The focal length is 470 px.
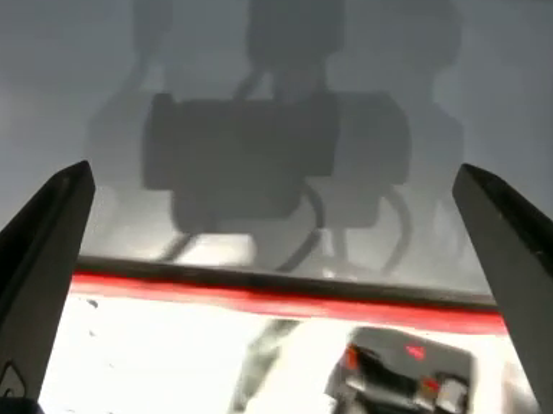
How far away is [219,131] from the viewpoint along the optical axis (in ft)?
0.671

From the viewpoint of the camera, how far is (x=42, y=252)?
0.299ft

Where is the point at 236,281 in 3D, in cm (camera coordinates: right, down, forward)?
(-1.8, 3.3, 21.0)

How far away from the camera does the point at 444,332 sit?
0.736 ft

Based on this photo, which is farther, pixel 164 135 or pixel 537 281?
pixel 164 135

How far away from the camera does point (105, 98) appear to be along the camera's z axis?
0.199m

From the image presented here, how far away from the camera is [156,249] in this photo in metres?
0.206

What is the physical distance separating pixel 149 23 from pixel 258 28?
0.155ft

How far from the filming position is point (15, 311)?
0.079 meters

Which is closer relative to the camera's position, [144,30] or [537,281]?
[537,281]

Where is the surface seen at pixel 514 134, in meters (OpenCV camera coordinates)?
(0.103, -0.032, 0.214)

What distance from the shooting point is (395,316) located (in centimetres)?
22.0

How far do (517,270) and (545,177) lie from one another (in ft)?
0.441

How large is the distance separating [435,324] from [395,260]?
1.42 inches

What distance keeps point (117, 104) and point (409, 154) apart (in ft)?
0.423

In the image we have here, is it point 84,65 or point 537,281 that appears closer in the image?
point 537,281

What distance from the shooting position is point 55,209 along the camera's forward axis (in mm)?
103

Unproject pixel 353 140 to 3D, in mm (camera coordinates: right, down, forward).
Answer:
(33, -29, 209)

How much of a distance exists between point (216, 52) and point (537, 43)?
138mm

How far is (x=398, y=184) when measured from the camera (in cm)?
21.2

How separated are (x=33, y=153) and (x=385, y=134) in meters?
0.153
